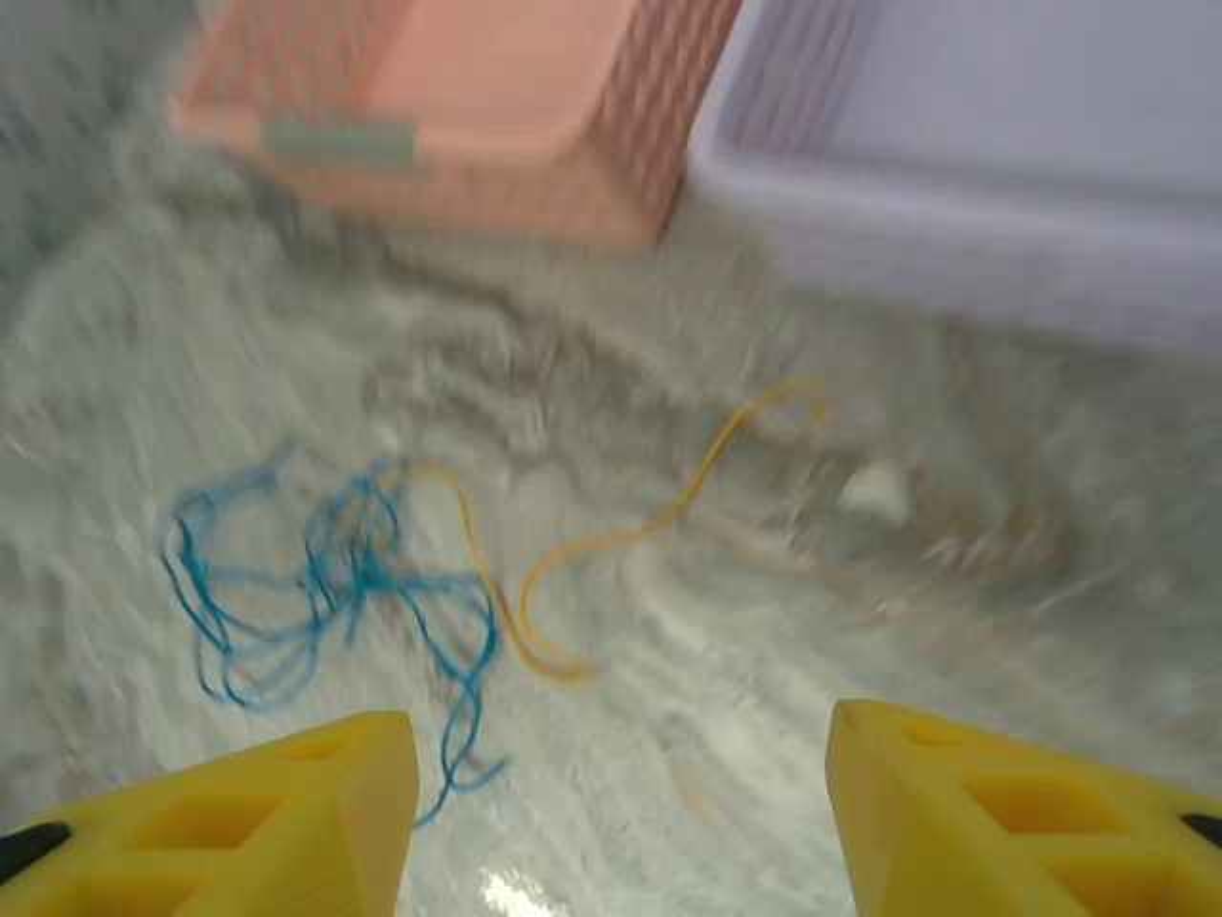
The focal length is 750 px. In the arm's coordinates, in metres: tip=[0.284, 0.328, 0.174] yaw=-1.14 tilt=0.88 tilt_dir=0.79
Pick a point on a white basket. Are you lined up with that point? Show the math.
White basket: at (854, 128)
Going straight down, the gripper lands at: (822, 741)
Error right in the picture ≈ 0.038 m
Error up in the picture ≈ 0.210 m
Picture right, in the arm's axes = (cos(yaw), sin(yaw)) = (cos(-1.14), sin(-1.14)) = (0.418, -0.909)
Picture up, in the arm's axes = (-sin(yaw), cos(yaw)) = (0.909, 0.418)
Move = error right × picture right + error up × picture up = 0.038 × (0.418, -0.909) + 0.210 × (0.909, 0.418) = (0.207, 0.053) m
Target = tip + move = (0.284, 0.328) + (0.207, 0.053) = (0.491, 0.381) m
Distance to move = √(0.207² + 0.053²) = 0.214 m
Lined up (within 0.02 m)? 0.214 ≥ 0.02, so no
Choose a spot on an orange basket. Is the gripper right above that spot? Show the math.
Orange basket: at (451, 90)
Going straight down, the gripper lands at: (822, 741)
Error right in the picture ≈ -0.141 m
Error up in the picture ≈ 0.301 m
Picture right, in the arm's axes = (cos(yaw), sin(yaw)) = (cos(-1.14), sin(-1.14)) = (0.418, -0.909)
Picture up, in the arm's axes = (-sin(yaw), cos(yaw)) = (0.909, 0.418)
Move = error right × picture right + error up × picture up = -0.141 × (0.418, -0.909) + 0.301 × (0.909, 0.418) = (0.215, 0.254) m
Target = tip + move = (0.284, 0.328) + (0.215, 0.254) = (0.499, 0.582) m
Distance to move = √(0.215² + 0.254²) = 0.333 m
Lined up (within 0.02 m)? 0.333 ≥ 0.02, so no
